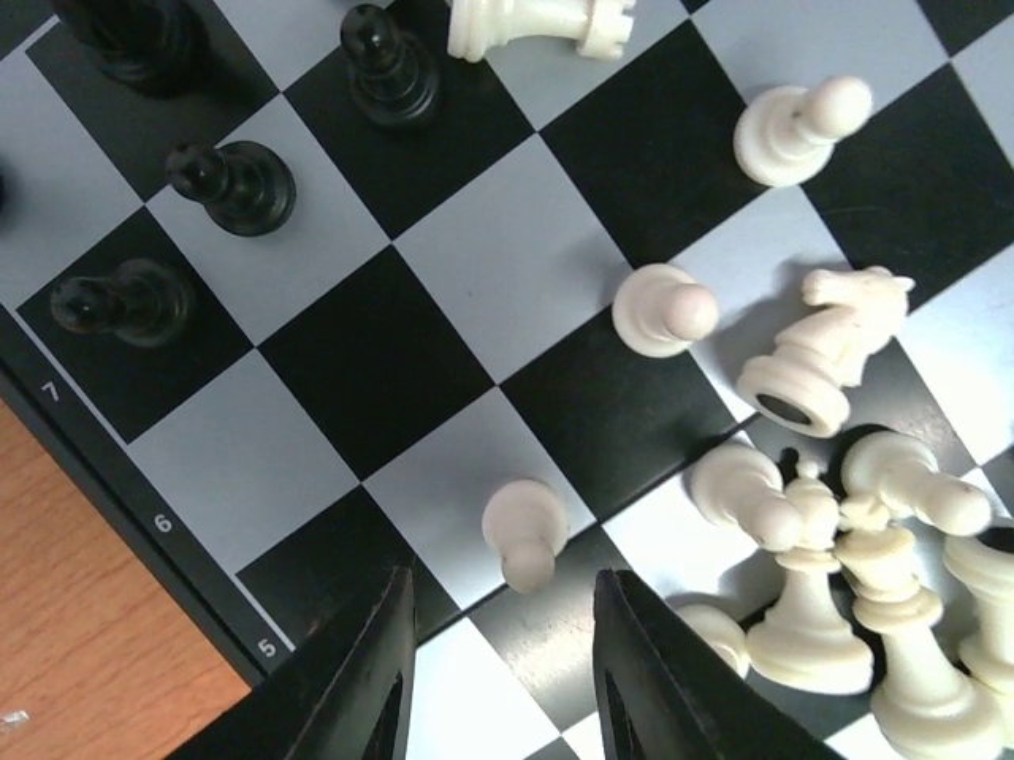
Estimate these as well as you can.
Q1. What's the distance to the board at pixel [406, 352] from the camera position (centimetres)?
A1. Approx. 11.2 cm

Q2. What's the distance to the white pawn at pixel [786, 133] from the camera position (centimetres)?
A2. Approx. 9.6 cm

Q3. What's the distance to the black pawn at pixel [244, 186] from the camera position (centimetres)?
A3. Approx. 9.6 cm

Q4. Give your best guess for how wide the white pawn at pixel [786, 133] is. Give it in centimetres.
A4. Approx. 1.4 cm

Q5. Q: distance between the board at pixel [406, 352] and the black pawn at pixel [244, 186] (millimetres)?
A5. Approx. 38 mm

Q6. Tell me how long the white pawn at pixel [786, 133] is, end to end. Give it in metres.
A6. Approx. 0.022 m

